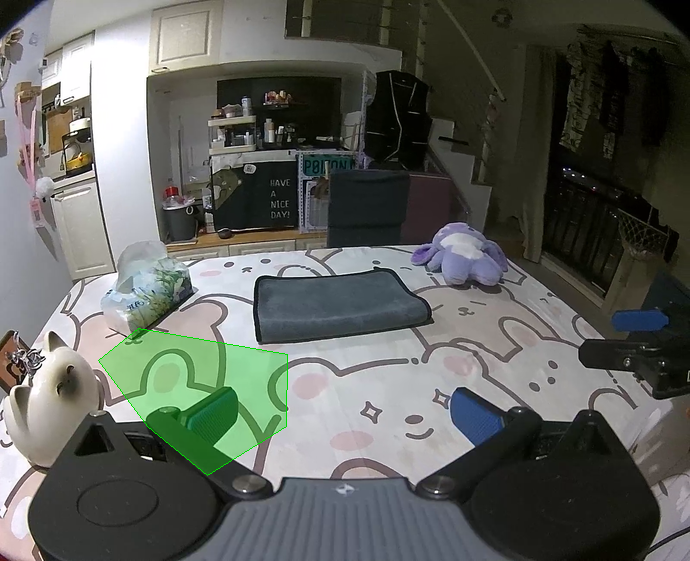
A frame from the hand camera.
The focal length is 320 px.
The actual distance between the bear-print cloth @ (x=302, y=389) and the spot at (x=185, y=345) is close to 21.4 centimetres.
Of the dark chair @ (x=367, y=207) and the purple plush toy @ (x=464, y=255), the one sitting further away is the dark chair.
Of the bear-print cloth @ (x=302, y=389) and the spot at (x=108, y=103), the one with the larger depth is the spot at (x=108, y=103).
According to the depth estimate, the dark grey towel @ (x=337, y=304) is 57.2 centimetres from the camera.
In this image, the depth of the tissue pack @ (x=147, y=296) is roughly 47.9 centimetres.
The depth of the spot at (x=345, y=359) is 47.4 centimetres.
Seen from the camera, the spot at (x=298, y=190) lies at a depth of 208.7 centimetres.
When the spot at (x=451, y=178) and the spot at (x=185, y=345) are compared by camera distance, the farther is the spot at (x=451, y=178).
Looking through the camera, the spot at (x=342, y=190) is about 130.0 centimetres away.
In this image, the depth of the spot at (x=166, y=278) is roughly 51.9 centimetres.
